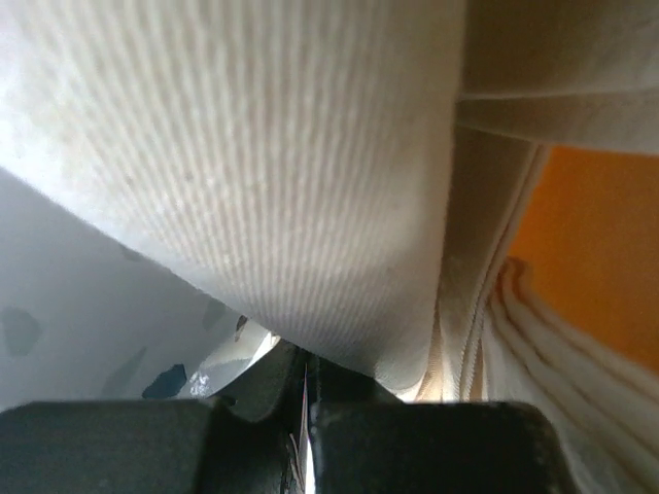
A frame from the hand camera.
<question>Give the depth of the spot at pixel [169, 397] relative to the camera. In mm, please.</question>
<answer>That's 100 mm.</answer>
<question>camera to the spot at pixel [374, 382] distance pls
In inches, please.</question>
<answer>Approximately 3.3 in.</answer>
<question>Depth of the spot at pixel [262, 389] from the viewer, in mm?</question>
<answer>The spot at pixel [262, 389] sits about 79 mm away.</answer>
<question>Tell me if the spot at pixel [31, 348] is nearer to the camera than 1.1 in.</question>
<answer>No.</answer>
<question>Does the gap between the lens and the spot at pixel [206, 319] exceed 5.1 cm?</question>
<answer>Yes.</answer>
